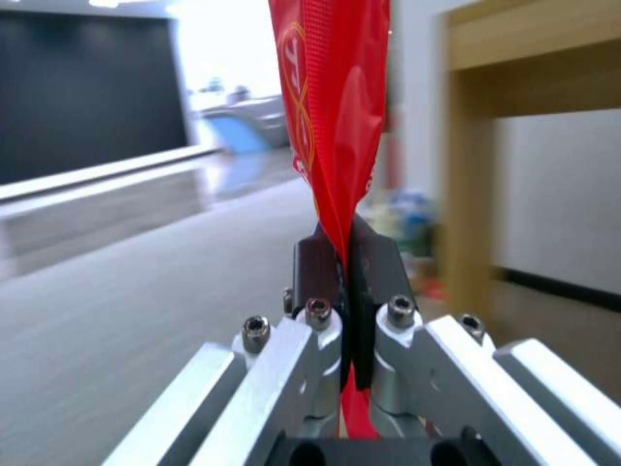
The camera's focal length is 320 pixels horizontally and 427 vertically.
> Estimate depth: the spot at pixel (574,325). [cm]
The camera is 109.1 cm from the spot at pixel (574,325).
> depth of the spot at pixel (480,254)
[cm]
It's roughly 83.8 cm from the lens.
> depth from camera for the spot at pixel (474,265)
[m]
0.838 m or so.
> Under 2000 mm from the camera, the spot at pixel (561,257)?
Yep
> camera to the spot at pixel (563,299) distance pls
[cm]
Depth: 121.6 cm.
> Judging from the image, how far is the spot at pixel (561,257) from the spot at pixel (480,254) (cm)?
It's about 63.9 cm.
